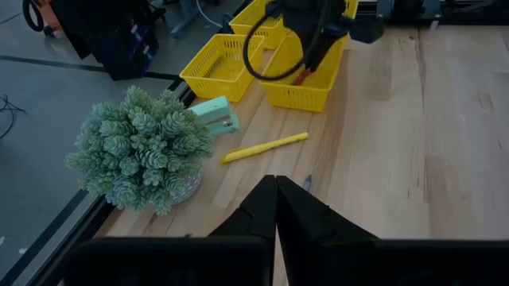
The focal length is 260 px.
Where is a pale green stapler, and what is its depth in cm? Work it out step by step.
Location: (215, 110)
Endpoints: (208, 101), (221, 133)
Size in the image = √((221 - 208)² + (133 - 101)²) = 35 px
Actual size ≈ 5.6 cm
Distance = focal length × actual size / size in the image = 260 × 5.6 / 35 = 41.6 cm
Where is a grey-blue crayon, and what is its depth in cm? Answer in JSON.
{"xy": [308, 181], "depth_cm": 33.8}
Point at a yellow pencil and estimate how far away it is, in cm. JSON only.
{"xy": [242, 152], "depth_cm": 37.7}
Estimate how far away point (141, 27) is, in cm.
216.6
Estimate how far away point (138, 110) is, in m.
0.275
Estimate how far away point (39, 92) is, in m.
2.212
